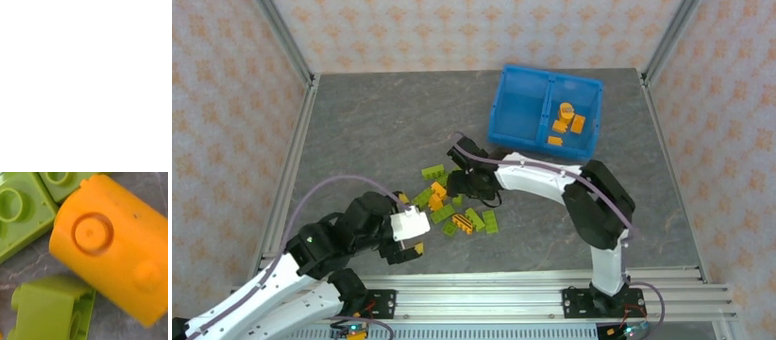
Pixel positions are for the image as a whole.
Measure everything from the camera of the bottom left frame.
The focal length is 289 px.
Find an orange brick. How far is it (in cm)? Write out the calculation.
Location: (127, 248)
Edge pixels: (94, 286), (152, 209)
Size in pixels = sqrt((152 - 94)^2 + (286 - 209)^2) = 96 px
Actual size: about 3.0 cm
Distance from the camera = focal length * actual size / size in pixels = 289 * 3.0 / 96 = 9.0 cm
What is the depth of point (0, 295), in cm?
13.5
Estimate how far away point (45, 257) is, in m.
0.125
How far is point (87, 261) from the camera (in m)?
0.090
